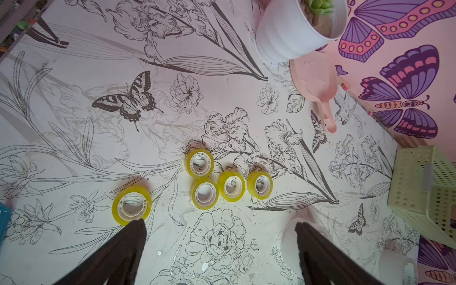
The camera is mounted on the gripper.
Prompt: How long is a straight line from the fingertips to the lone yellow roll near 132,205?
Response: 18.7 centimeters.

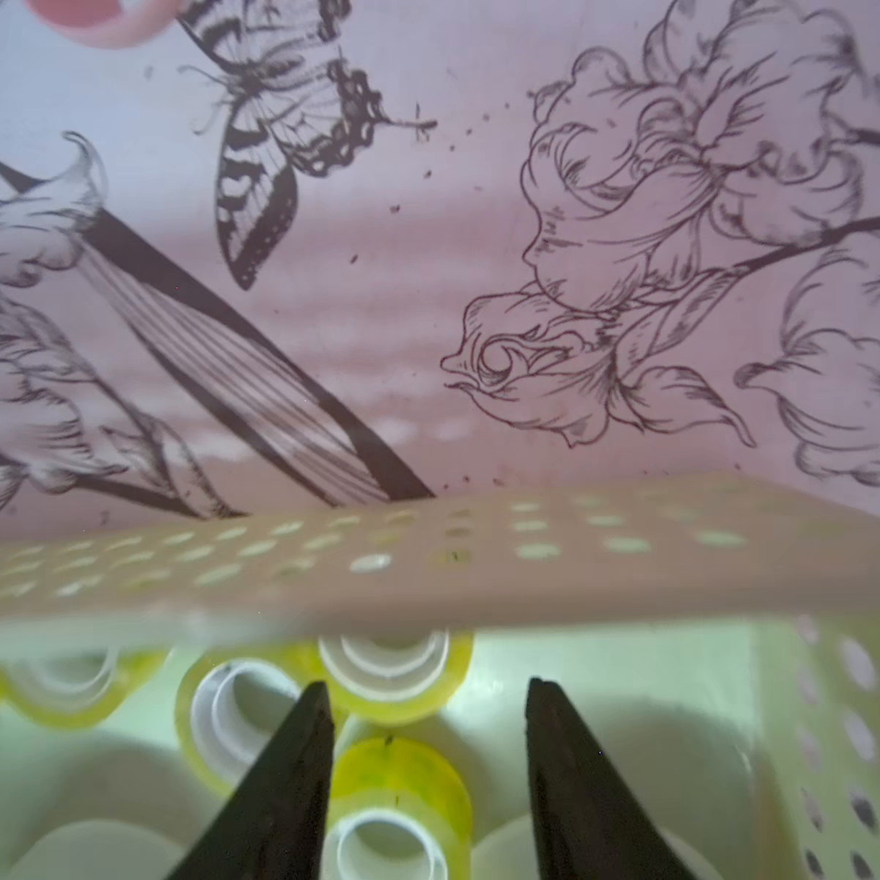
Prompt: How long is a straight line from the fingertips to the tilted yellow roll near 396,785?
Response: 6.2 centimeters.

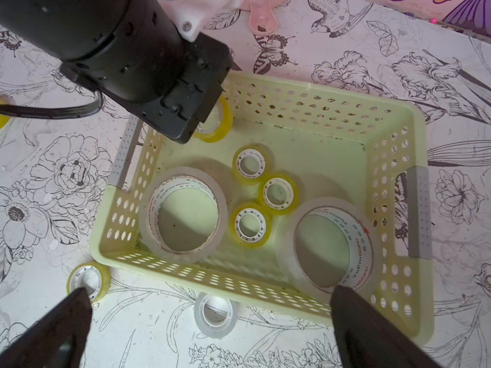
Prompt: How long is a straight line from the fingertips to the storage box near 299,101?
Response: 25.8 centimeters.

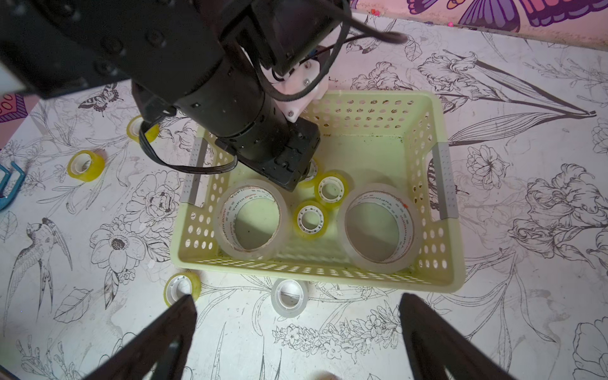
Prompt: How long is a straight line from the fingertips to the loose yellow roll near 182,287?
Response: 27.4 centimeters.

